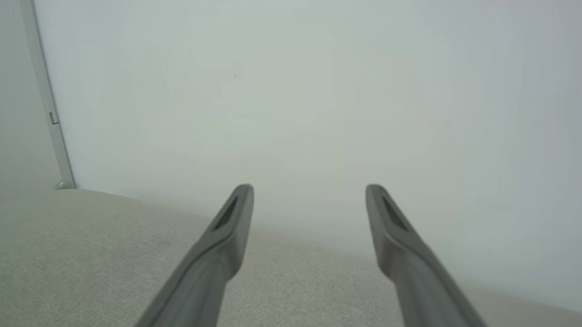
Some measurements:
<question>How far is pixel <418, 3> from where the picture was taken (cm)?</question>
<answer>approximately 47.1 cm</answer>
<question>between pixel <45, 70> and pixel <271, 142> which is further from camera</question>
<answer>pixel <45, 70></answer>
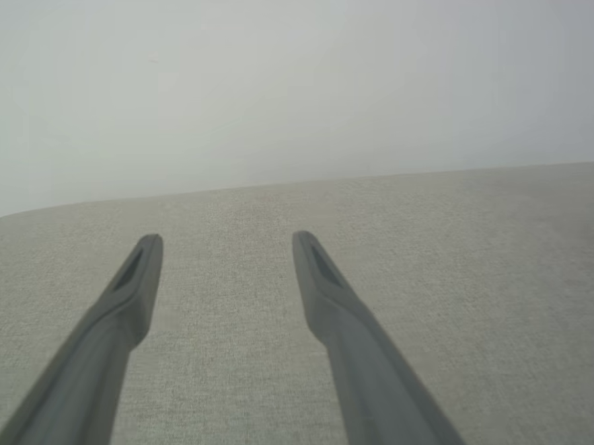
<question>How far is pixel <476, 220> from where the picture was taken (cm)?</question>
<answer>approximately 36.8 cm</answer>
<question>between pixel <435, 284> and pixel <22, 188> which is further from camera</question>
<answer>pixel <22, 188></answer>
